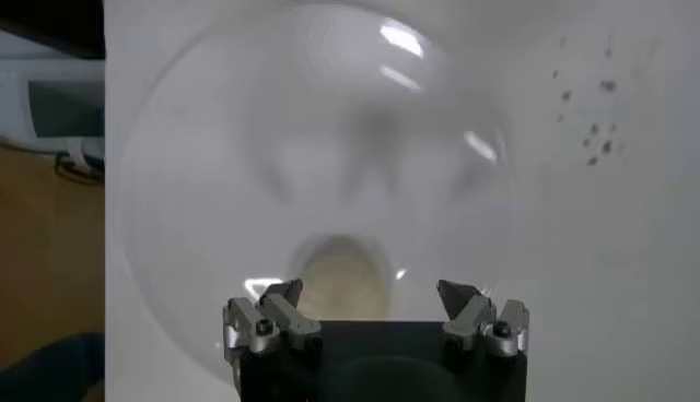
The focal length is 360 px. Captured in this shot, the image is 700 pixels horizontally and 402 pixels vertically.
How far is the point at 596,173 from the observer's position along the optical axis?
0.33m

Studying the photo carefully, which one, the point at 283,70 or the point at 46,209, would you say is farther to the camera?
the point at 46,209

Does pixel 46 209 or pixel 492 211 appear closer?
pixel 492 211

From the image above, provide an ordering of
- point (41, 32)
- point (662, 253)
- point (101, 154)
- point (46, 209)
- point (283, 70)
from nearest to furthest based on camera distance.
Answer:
point (283, 70), point (662, 253), point (41, 32), point (101, 154), point (46, 209)

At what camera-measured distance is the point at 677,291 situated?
33.1 cm

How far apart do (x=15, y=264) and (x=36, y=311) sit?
0.15 meters

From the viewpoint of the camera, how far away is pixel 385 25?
0.29m

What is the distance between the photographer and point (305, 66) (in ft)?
0.98

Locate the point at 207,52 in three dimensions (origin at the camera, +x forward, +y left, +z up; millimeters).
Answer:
(287, 118, 121)

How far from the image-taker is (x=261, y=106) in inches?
11.90

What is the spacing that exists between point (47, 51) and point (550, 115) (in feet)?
3.27

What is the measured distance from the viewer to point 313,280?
310mm

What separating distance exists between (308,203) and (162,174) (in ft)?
0.40

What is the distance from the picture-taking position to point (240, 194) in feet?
1.00

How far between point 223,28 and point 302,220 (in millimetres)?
178

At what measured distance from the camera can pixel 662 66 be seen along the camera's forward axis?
0.33 m

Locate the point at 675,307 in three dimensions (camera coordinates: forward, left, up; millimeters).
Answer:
(331, -299, -98)

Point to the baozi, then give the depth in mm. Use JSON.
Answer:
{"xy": [345, 273], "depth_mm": 311}
